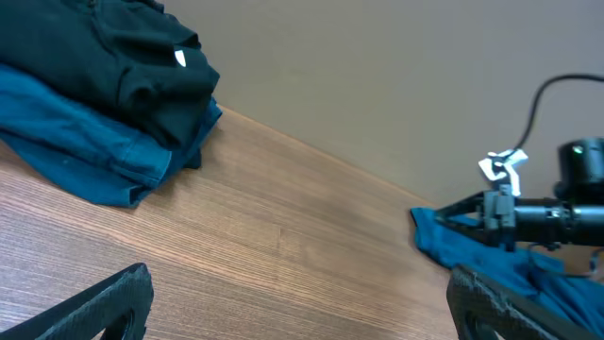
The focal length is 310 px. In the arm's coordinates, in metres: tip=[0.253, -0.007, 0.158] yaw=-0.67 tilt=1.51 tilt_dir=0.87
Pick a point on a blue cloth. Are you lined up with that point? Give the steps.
Blue cloth: at (97, 157)
Where the gripper would land if it went straight down: below the image
Offset right in the image ≈ -0.144 m
Offset up in the image ≈ 0.187 m
Image right, in the arm's axes = (cos(yaw), sin(yaw)) = (cos(-0.67), sin(-0.67)) = (0.784, -0.621)
Image up, in the arm's axes = (-sin(yaw), cos(yaw)) = (0.621, 0.784)
Move = offset right × image right + offset up × image up = -0.144 × (0.784, -0.621) + 0.187 × (0.621, 0.784) = (0.003, 0.236) m
New position = tip + move = (0.253, -0.007) + (0.003, 0.236) = (0.256, 0.229) m
Length of the move = √(0.003² + 0.236²) = 0.236 m
Lined up (within 0.02 m)? 0.236 ≥ 0.02, so no
